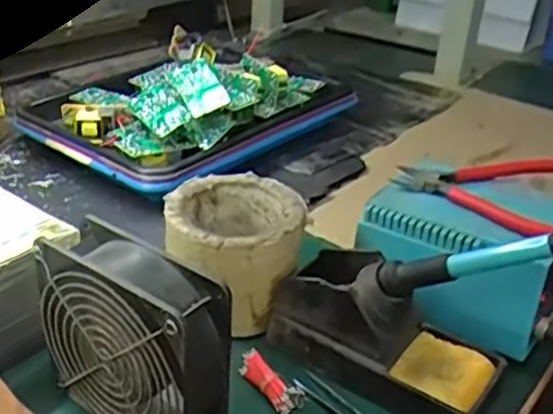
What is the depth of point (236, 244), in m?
0.472
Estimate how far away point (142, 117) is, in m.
0.724
